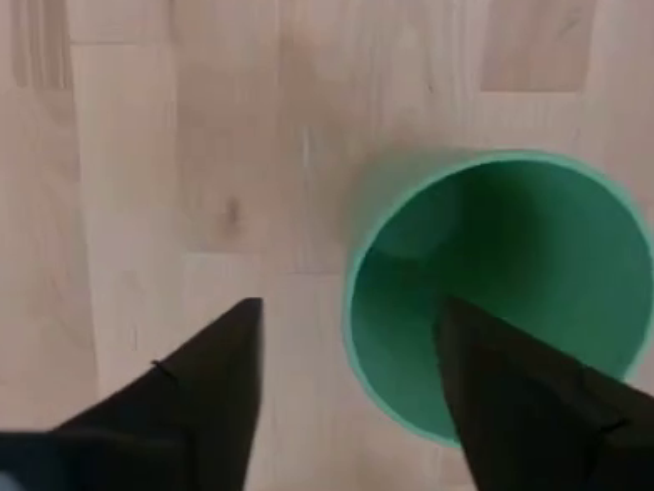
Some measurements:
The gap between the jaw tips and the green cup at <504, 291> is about 5 in.
